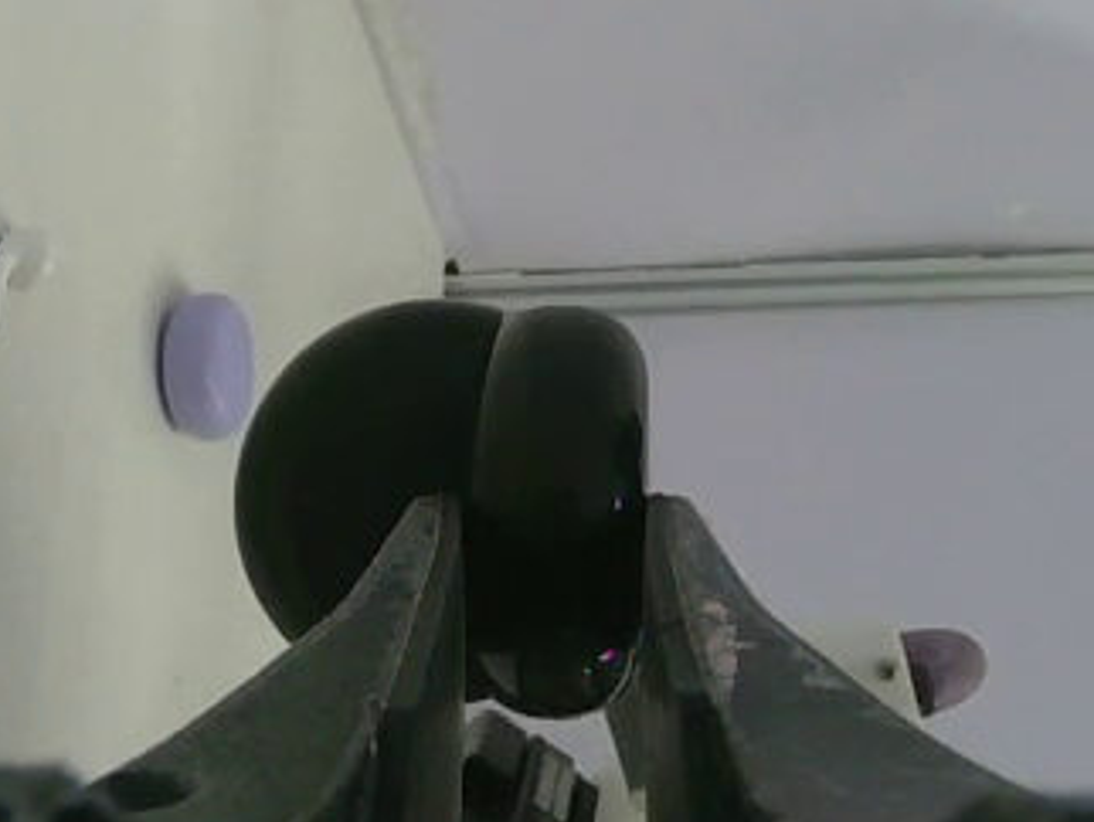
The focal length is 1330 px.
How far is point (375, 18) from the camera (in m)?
0.760
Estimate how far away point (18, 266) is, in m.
0.322
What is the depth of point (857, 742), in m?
0.082
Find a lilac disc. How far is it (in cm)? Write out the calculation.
Pixel: (202, 331)
Edge pixels: (205, 297), (205, 436)
Size in pixels = 436 - 297 = 139 px
True size ~ 4.6 cm
Depth = focal length * true size / size in pixels = 1330 * 4.6 / 139 = 44.0 cm
